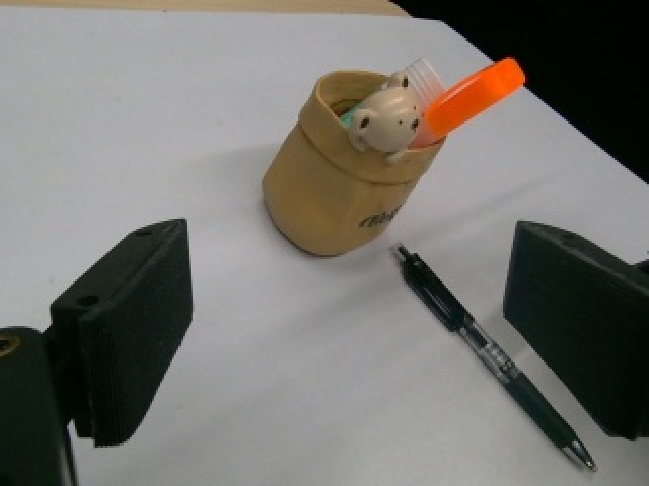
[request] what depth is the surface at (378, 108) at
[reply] I'd estimate 18.0 cm.
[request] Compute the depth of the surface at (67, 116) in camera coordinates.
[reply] Looks like 25.1 cm.
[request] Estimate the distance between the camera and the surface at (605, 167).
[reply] Maybe 47.5 cm.
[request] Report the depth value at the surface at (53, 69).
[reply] Maybe 27.2 cm.
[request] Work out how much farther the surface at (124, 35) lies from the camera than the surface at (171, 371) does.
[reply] My estimate is 14.2 cm.
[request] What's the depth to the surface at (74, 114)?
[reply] About 25.4 cm from the camera.
